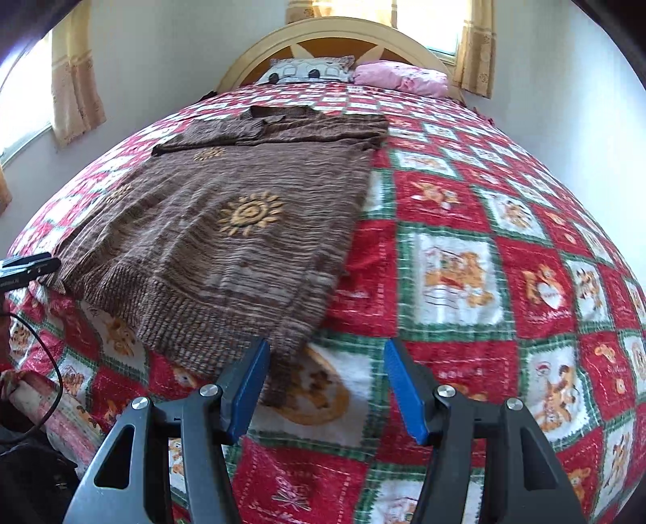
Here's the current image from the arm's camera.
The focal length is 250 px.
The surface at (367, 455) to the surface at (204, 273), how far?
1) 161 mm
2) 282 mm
1) 161 mm
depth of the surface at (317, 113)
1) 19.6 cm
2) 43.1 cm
2) 43.1 cm
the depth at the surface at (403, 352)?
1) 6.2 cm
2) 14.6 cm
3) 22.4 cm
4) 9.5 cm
4) 9.5 cm
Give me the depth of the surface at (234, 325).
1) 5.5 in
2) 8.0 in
1) 5.5 in
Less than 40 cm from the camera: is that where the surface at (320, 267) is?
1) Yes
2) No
1) Yes
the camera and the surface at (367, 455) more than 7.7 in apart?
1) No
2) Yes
1) No
